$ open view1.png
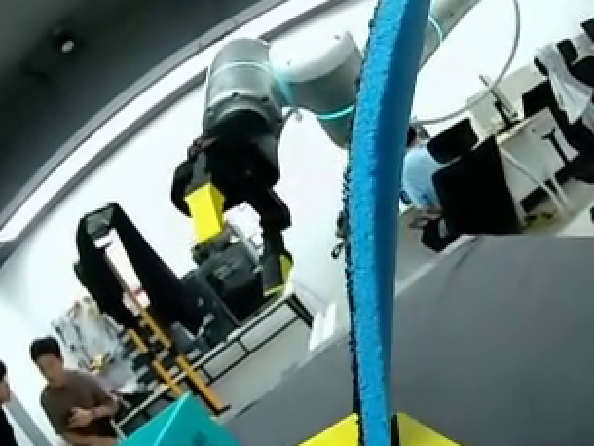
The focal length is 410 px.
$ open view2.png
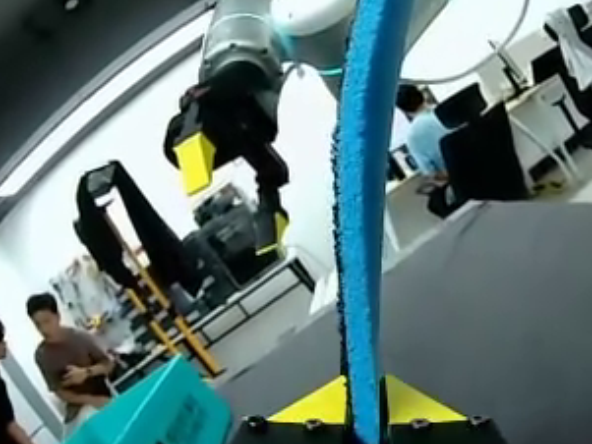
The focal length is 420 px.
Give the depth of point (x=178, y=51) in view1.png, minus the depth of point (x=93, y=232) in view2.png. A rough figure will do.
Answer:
2 feet
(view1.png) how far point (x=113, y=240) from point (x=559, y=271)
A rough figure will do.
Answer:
8 feet
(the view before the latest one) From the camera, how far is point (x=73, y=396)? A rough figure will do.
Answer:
7 feet
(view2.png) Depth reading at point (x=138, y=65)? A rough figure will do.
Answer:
9 feet
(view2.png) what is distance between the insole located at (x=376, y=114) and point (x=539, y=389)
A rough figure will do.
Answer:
1 foot
